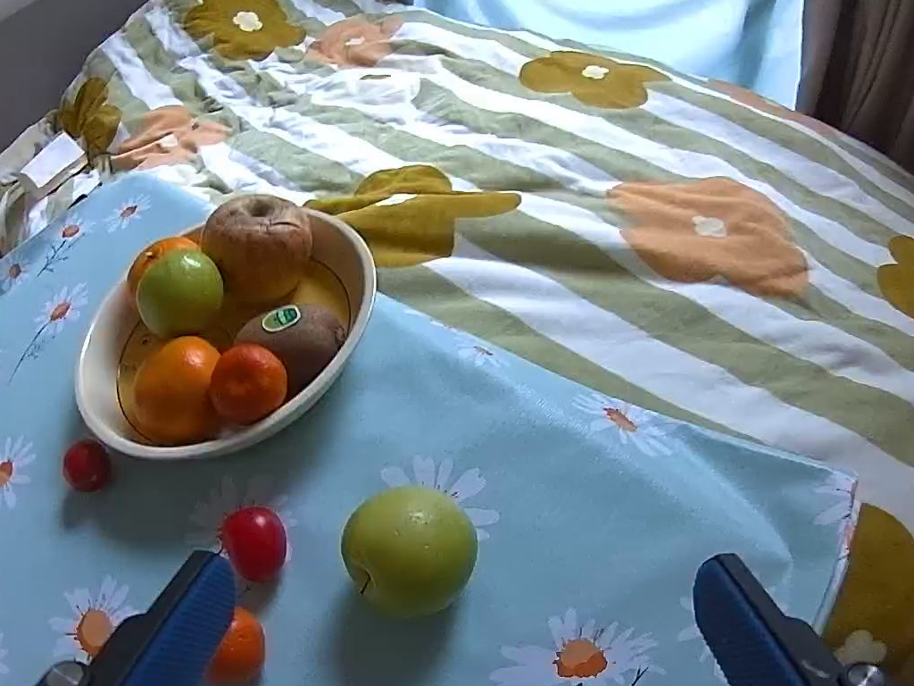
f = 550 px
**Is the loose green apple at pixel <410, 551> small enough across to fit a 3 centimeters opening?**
no

